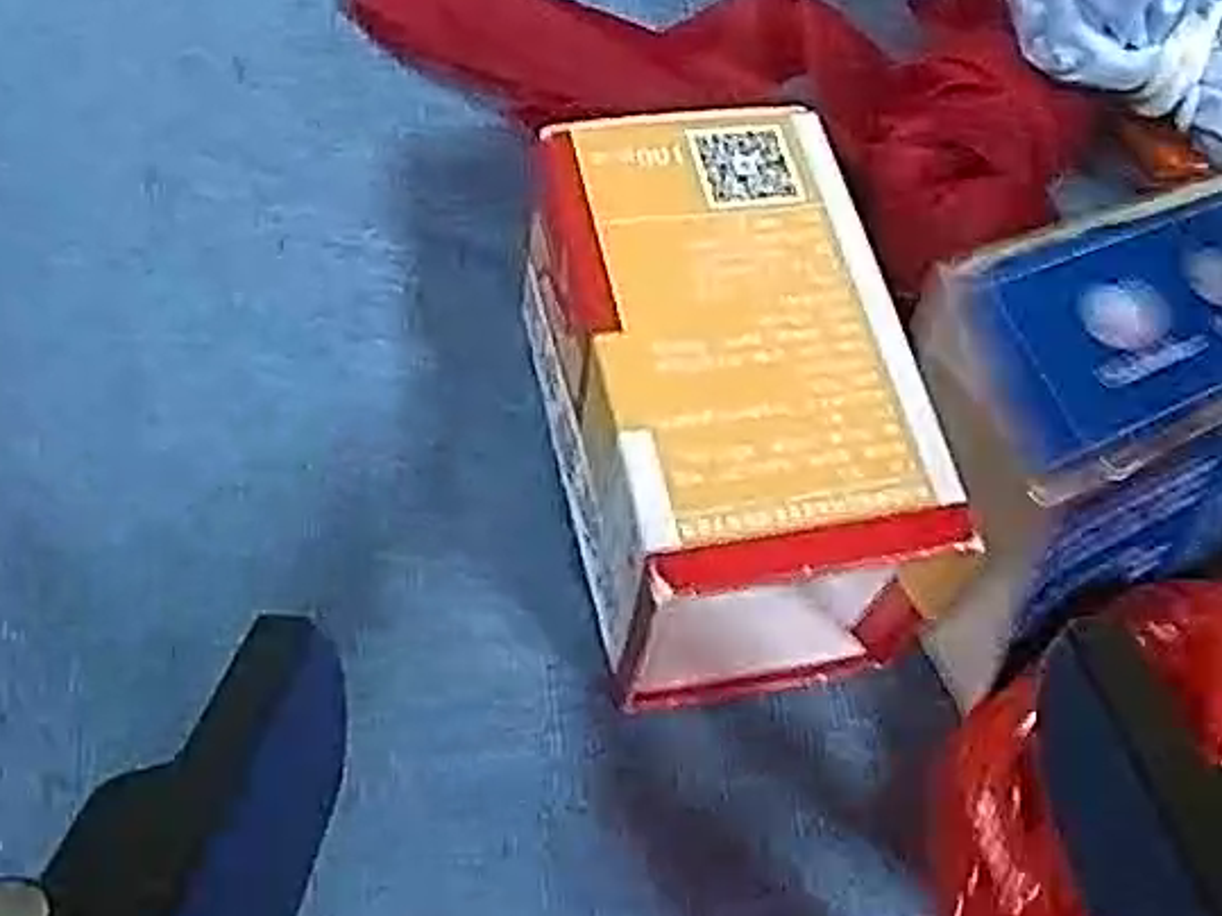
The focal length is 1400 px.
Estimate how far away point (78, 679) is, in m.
0.178
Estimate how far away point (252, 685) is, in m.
0.104
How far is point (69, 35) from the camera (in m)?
0.236
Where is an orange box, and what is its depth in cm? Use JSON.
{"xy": [751, 456], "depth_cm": 18.7}
